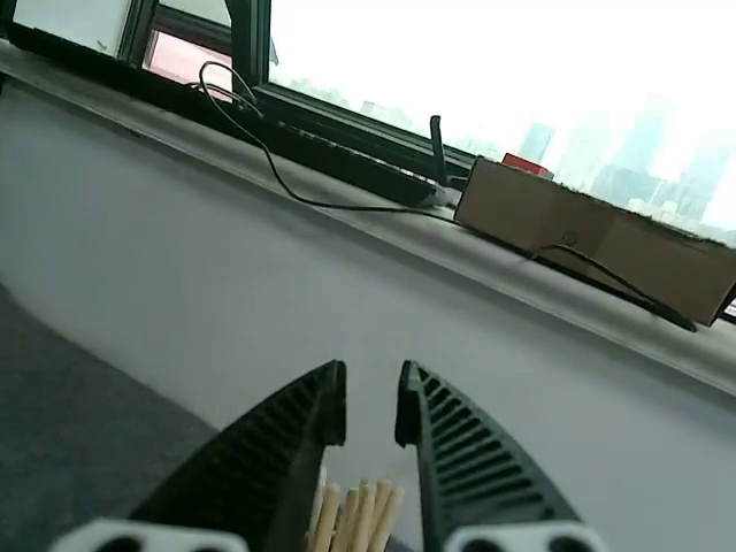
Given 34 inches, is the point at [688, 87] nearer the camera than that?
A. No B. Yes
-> B. Yes
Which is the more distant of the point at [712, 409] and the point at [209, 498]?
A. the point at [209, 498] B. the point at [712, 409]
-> B. the point at [712, 409]
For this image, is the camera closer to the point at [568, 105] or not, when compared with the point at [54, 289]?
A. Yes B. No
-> B. No
